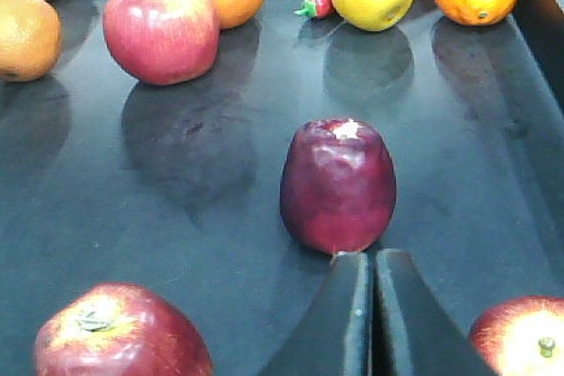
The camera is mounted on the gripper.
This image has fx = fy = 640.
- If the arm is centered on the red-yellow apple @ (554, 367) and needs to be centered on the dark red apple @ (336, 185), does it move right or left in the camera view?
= left
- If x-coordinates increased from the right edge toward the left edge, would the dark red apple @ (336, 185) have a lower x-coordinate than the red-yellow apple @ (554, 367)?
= no
